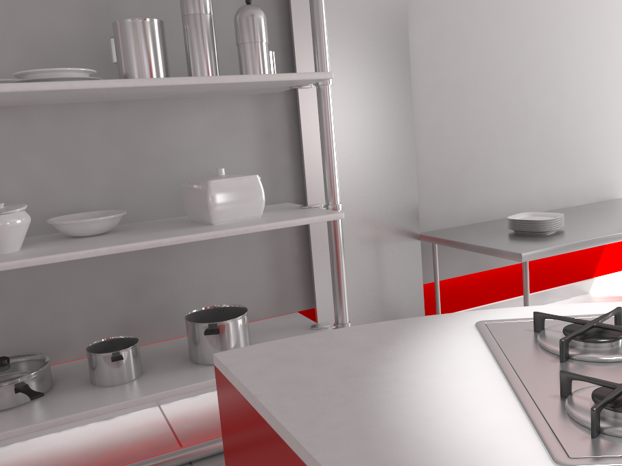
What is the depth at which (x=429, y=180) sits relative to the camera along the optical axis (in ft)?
10.2

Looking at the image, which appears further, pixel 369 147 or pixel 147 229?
pixel 369 147

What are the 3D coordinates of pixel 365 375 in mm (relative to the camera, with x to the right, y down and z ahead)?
(77, 200, 858)

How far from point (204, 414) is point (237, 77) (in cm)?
156

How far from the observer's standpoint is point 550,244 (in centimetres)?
251

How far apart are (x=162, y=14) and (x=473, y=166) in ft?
5.67

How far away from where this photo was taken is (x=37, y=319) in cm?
239

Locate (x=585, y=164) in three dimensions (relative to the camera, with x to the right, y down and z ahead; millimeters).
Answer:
(1618, -403, 3559)

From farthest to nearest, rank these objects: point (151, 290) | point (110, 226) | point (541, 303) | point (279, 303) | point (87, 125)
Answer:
point (541, 303) > point (279, 303) > point (151, 290) > point (87, 125) > point (110, 226)

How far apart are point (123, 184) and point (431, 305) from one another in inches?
76.3

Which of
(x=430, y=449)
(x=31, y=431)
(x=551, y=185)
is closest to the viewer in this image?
(x=430, y=449)

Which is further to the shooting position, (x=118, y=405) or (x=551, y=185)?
(x=551, y=185)

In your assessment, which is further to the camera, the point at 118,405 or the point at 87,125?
the point at 87,125

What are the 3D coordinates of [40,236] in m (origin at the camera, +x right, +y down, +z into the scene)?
(-1.02, 0.01, 2.30)

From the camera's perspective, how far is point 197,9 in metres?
2.05

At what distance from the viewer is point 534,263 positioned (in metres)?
3.88

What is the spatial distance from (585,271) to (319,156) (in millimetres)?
2345

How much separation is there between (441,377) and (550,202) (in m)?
2.93

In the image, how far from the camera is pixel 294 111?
2.74 meters

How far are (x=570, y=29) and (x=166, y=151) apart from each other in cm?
238

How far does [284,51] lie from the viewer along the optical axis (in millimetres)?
2690

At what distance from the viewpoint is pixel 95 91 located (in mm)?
1934

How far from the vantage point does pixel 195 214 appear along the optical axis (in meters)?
2.28
